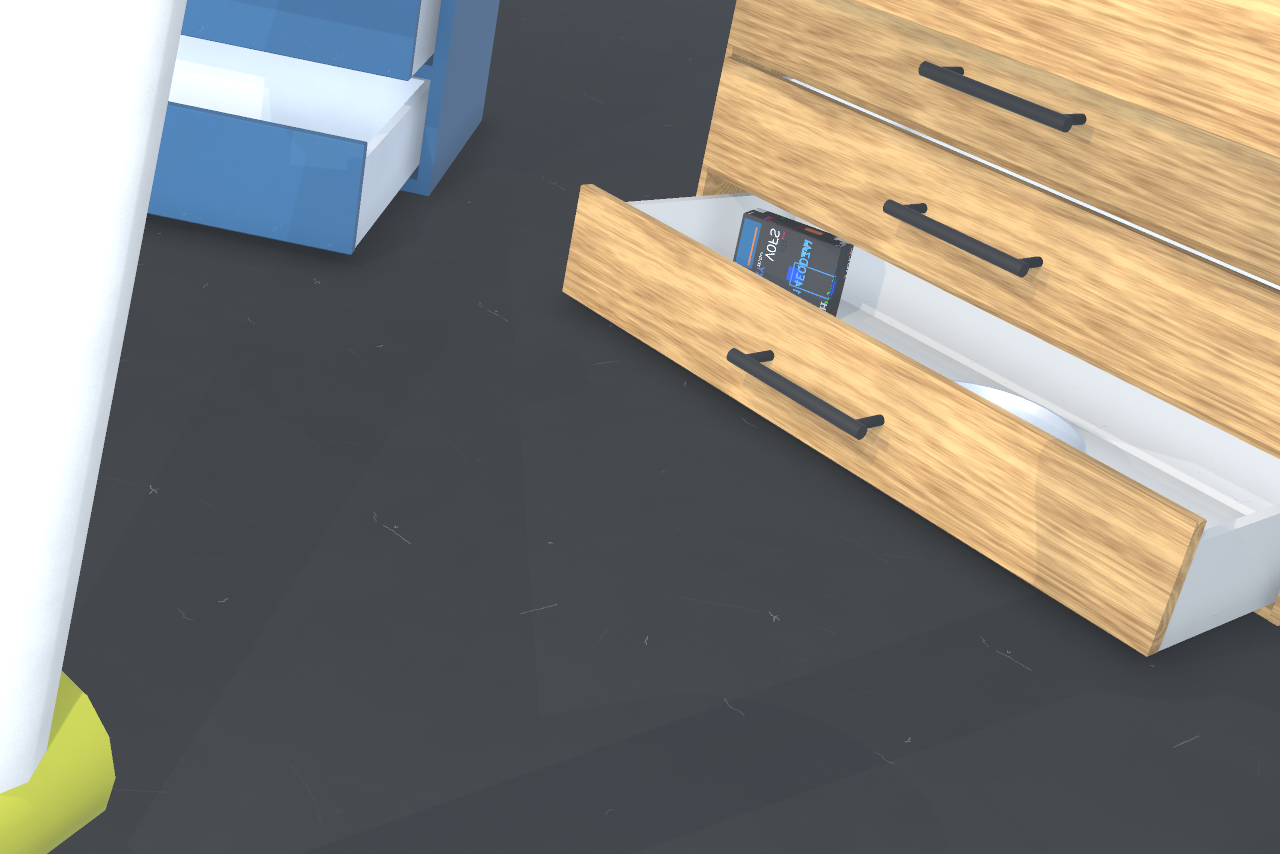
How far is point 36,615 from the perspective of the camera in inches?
19.49

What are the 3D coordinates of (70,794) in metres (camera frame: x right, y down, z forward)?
(-0.188, 0.121, 0.552)

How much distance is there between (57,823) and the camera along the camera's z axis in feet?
1.800

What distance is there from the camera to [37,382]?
450mm

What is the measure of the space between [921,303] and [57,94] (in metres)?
1.103

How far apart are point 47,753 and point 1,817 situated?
2.7cm

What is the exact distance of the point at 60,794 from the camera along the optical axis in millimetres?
547

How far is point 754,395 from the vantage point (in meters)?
1.246

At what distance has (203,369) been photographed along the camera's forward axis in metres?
1.161

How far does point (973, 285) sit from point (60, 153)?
91.6 centimetres

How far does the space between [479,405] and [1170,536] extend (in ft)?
1.573

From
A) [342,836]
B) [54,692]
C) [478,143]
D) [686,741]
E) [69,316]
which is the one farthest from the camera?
[478,143]

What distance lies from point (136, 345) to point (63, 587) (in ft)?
2.324

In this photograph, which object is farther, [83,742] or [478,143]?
[478,143]

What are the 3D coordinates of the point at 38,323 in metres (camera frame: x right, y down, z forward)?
(-0.159, -0.027, 0.441)

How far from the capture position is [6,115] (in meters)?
0.412

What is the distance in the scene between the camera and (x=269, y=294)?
1.303 meters

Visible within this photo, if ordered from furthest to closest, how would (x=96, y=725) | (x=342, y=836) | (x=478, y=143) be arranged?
(x=478, y=143)
(x=342, y=836)
(x=96, y=725)

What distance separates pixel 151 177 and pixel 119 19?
0.174ft

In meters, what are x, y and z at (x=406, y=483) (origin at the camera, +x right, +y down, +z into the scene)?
(-0.149, 0.036, 1.066)

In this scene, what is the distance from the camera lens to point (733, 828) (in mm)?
811

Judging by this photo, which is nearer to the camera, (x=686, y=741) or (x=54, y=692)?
(x=54, y=692)
